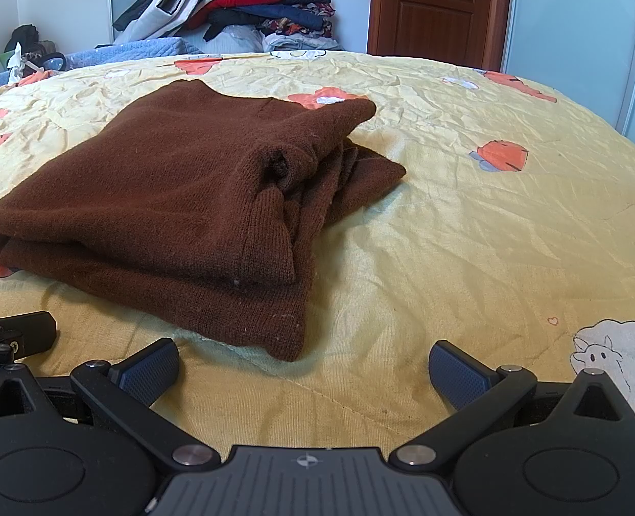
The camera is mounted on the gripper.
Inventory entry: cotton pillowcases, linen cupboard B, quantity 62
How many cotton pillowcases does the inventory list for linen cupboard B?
The inventory lists 62 cotton pillowcases.
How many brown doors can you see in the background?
You can see one brown door.
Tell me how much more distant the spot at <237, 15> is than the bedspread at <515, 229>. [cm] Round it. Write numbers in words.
one hundred forty-nine centimetres
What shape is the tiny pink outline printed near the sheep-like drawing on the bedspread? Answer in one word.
Heart
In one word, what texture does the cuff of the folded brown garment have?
Ribbed
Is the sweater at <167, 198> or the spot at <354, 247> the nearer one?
the sweater at <167, 198>
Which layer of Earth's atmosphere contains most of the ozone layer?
The stratosphere
